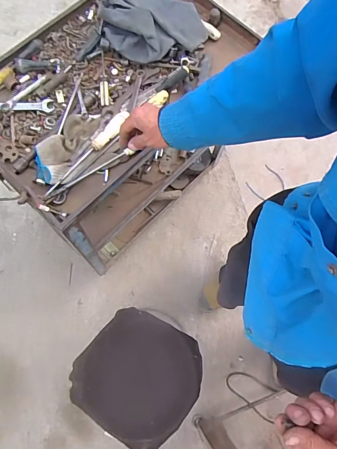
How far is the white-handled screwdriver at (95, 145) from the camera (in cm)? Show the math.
Edge pixels: (122, 111), (48, 195)
Actual size across the line of sight ≈ 23.3 cm
Size in pixels = √((122 - 48)² + (195 - 111)²) = 112 px
Focal length ≈ 350 px
Distance = focal length × actual size / size in pixels = 350 × 23.3 / 112 = 72.8 cm
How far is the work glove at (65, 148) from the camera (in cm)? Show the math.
Edge pixels: (98, 115), (42, 183)
Actual size across the line of sight ≈ 18.4 cm
Size in pixels = √((98 - 42)² + (183 - 115)²) = 88 px
Distance = focal length × actual size / size in pixels = 350 × 18.4 / 88 = 73.2 cm
